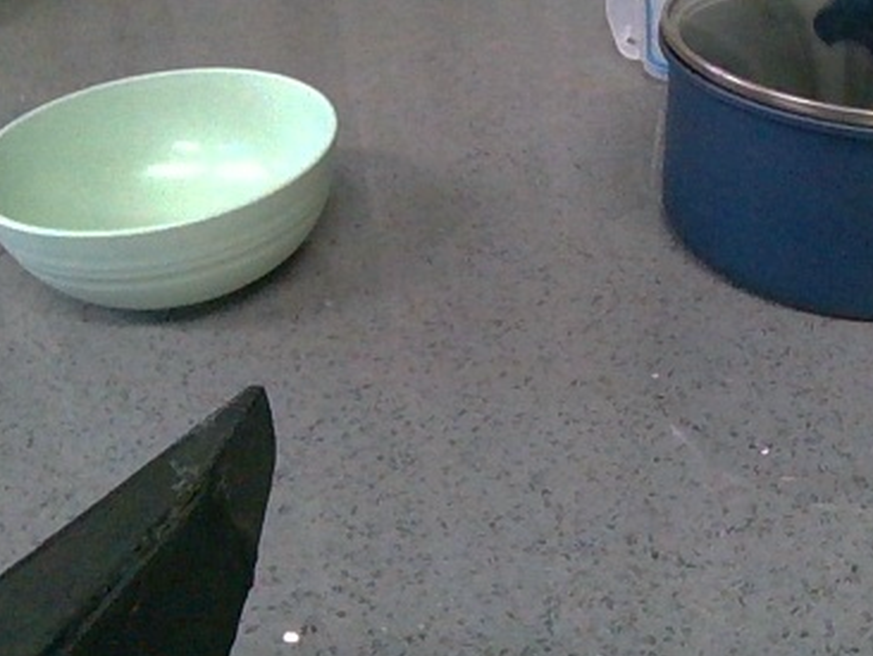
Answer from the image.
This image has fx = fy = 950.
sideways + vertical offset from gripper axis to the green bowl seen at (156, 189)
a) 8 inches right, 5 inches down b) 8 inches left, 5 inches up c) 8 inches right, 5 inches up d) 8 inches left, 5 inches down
d
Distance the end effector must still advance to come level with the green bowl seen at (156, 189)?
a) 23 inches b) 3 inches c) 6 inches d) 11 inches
d
